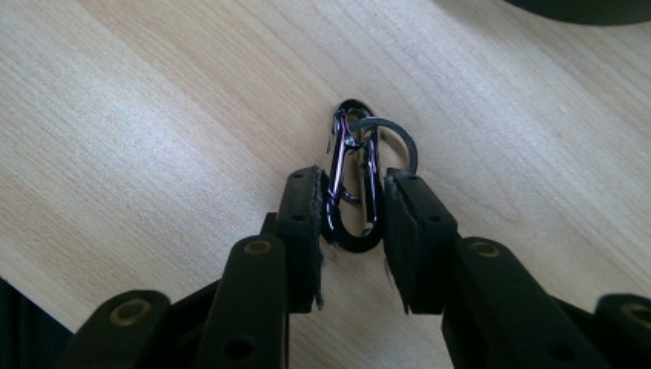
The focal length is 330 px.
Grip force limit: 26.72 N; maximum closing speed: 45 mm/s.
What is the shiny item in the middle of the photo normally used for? It is normally used for clipping things together, such as keys to a bag or belt loop.
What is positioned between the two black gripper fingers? A dark, shiny metal carabiner.
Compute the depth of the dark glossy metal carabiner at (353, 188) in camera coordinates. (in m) Maybe 0.099 m.
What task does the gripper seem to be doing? It seems to be grasping a small metal clip at a wooden tabletop.
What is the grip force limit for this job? The grip force limit is 26.72 N.
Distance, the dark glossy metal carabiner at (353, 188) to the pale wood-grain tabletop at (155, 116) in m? Best guess: 0.072 m.
